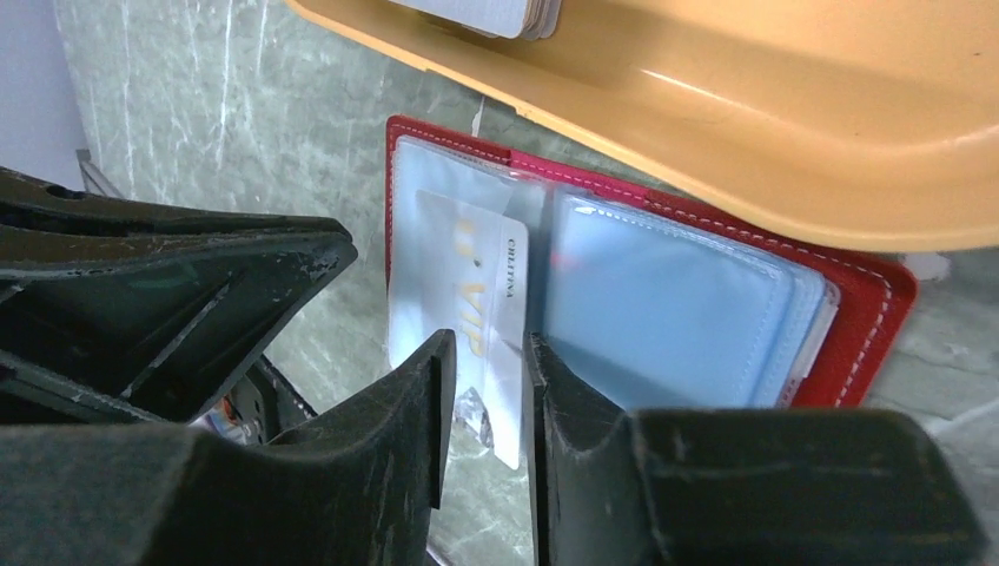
Straight-line range from the fingertips to the dark red card holder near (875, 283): 94mm.
The along-axis distance from the fingertips to the orange tray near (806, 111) works out to 5mm.
The left-right offset of the orange tray with respect to the end effector is 63mm right.
